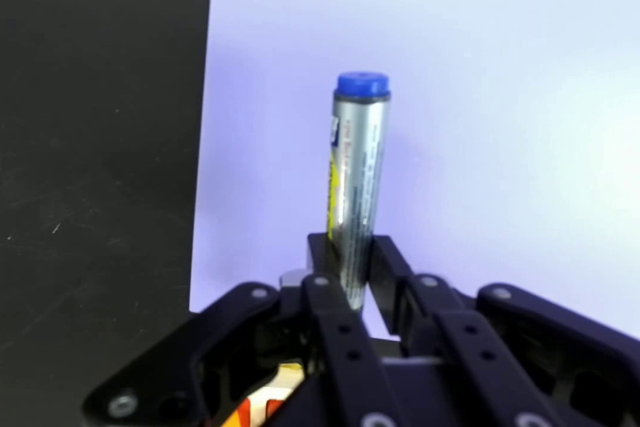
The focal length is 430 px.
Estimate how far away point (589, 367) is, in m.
0.099
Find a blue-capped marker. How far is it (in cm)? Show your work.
Location: (362, 89)
Endpoints: (329, 187), (377, 192)
Span in the image = sqrt((377 - 329)**2 + (192 - 187)**2) = 48 px
Real span ~ 1.6 cm
Depth = focal length * real span / span in the image = 430 * 1.6 / 48 = 14.3 cm
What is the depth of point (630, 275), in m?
0.247
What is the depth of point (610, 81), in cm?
19.6
